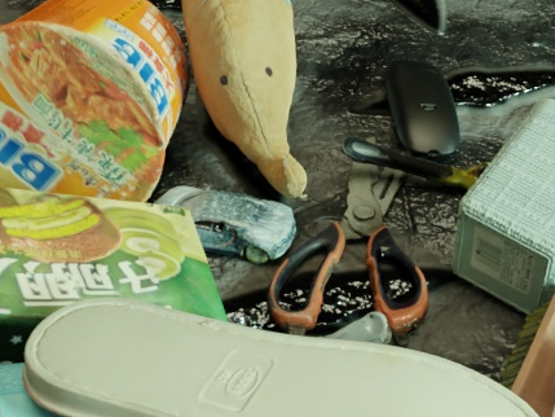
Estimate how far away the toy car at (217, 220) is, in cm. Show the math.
Edge pixels: (156, 202), (296, 232)
True span ≈ 10.0 cm
Apparent span = sqrt((296 - 156)^2 + (232 - 202)^2) = 143 px
Focal length ≈ 1190 px
Depth = focal length * true span / apparent span = 1190 * 10.0 / 143 = 83.2 cm
